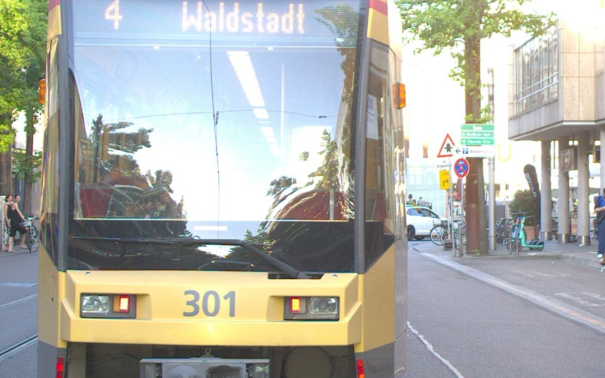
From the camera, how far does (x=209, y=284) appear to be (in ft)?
32.9

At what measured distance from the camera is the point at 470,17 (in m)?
47.9

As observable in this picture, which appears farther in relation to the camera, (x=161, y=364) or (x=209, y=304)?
(x=161, y=364)

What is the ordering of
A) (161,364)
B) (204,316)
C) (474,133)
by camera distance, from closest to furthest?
(204,316)
(161,364)
(474,133)

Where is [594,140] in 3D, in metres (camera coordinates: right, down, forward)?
(9.72, -1.62, 57.35)

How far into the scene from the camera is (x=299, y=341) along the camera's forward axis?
9.92 meters

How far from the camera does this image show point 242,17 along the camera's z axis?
35.3 ft

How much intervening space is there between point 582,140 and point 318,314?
52.6 metres

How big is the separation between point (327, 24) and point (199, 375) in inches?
95.6

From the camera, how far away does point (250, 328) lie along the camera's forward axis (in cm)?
993

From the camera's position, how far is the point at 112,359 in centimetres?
1092

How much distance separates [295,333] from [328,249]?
0.60 meters

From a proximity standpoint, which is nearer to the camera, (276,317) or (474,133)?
(276,317)

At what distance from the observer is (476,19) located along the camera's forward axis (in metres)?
49.4

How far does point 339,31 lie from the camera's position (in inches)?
422

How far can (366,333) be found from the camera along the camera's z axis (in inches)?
397

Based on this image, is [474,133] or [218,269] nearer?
[218,269]

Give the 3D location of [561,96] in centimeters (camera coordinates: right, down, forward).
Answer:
(863, -306, 5742)

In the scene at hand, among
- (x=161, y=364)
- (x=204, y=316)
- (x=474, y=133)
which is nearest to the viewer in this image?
(x=204, y=316)

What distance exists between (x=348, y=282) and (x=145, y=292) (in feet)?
3.97

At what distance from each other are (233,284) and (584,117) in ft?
144

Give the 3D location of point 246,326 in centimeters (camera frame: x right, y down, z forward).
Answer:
(-32, 78, 994)

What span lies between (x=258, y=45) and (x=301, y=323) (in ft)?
5.91
